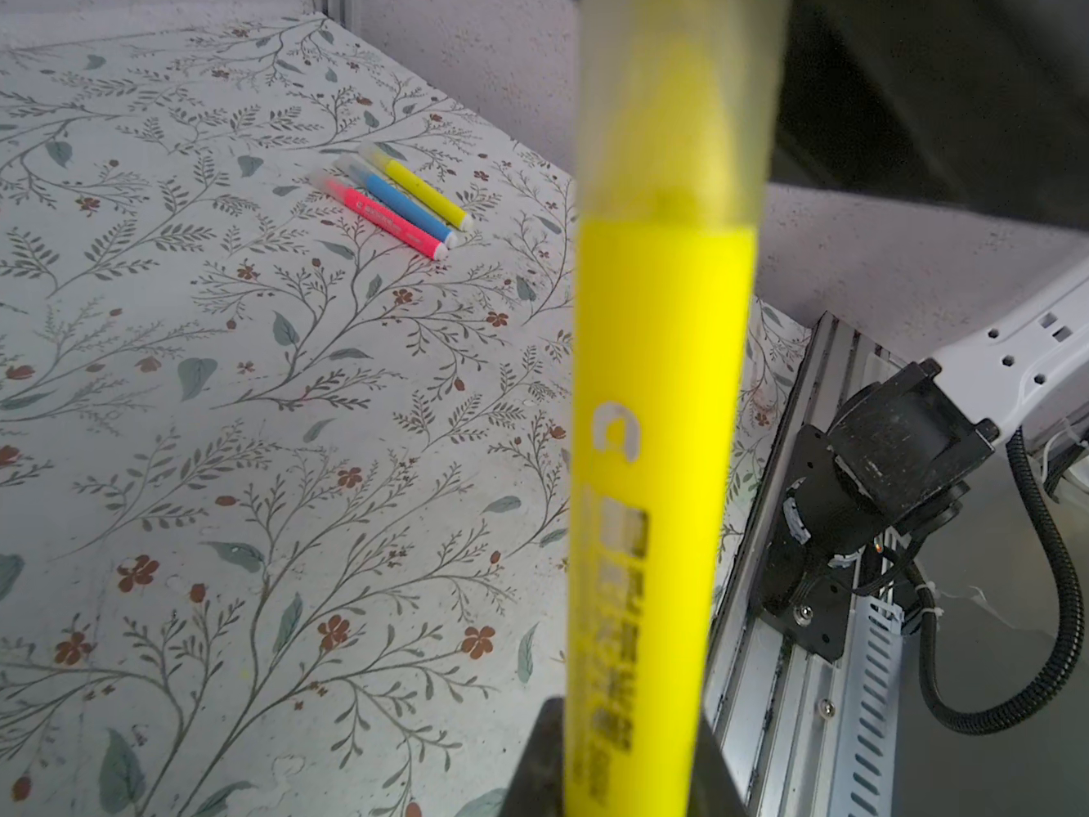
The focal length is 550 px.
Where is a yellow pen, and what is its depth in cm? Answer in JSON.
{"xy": [374, 155], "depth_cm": 53.9}
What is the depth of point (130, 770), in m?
0.230
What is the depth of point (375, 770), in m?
0.259
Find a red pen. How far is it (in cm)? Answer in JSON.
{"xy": [324, 182], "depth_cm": 48.9}
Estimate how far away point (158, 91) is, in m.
0.491
